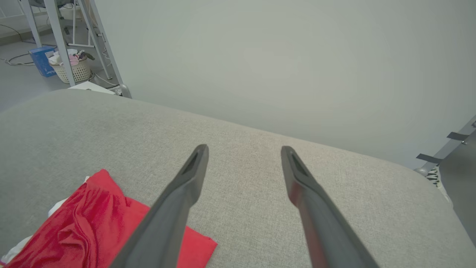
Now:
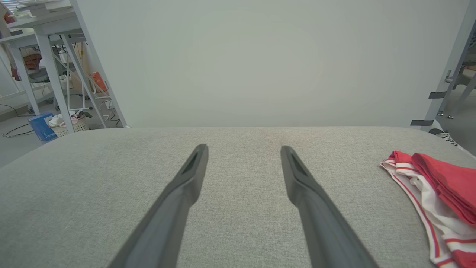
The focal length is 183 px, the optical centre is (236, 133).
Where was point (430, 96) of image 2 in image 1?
[448, 136]
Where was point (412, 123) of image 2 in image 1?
[418, 156]
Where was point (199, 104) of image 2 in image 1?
[199, 82]
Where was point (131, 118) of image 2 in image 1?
[129, 78]
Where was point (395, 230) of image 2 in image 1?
out of view
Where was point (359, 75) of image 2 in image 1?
[381, 94]
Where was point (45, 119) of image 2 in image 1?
[46, 54]
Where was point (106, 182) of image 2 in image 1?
[77, 175]
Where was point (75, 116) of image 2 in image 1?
[77, 56]
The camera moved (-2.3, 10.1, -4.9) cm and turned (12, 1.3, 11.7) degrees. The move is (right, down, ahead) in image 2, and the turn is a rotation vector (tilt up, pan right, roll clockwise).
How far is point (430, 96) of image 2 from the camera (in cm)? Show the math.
Same point in image 1: (448, 136)
Lens distortion: too large to triangulate
Depth by eye ≈ 53.0 cm
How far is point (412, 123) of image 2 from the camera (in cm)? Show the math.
Same point in image 1: (418, 156)
Lens distortion: too large to triangulate
Depth by eye ≈ 58.0 cm
